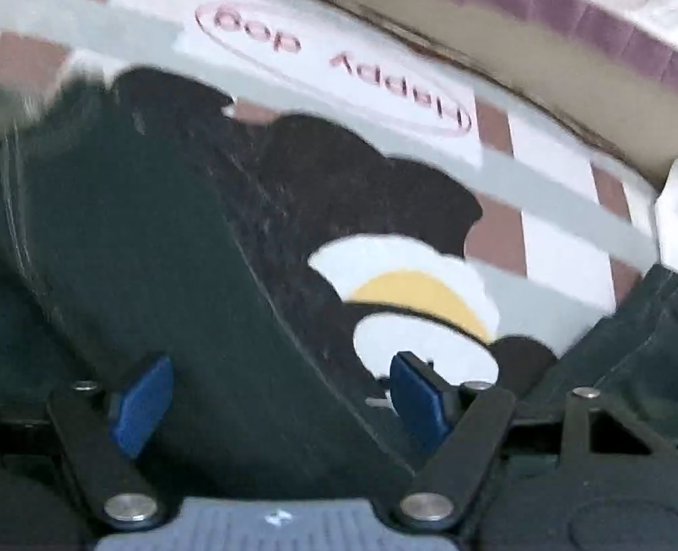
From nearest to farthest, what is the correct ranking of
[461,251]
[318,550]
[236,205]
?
[318,550] < [236,205] < [461,251]

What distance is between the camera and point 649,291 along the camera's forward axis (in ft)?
1.549

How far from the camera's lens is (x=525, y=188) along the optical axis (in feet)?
1.560

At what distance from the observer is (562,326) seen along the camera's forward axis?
424 millimetres

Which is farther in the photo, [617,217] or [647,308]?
[617,217]

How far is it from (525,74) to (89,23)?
0.462m

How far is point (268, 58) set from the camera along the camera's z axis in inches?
15.66

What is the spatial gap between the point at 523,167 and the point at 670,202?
0.968ft

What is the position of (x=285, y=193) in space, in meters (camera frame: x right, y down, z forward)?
(-0.037, -0.058, 0.351)

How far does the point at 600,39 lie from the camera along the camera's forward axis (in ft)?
1.459

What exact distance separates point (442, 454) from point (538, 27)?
20.42 inches

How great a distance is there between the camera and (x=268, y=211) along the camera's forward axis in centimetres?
33.9

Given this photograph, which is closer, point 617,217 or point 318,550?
point 318,550

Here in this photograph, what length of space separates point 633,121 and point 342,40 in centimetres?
40.0

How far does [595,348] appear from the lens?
411 mm

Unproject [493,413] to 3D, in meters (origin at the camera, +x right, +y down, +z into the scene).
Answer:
(0.030, 0.027, 0.093)

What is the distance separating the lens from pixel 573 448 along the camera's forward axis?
0.074 metres

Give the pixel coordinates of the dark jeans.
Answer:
[149, 259]
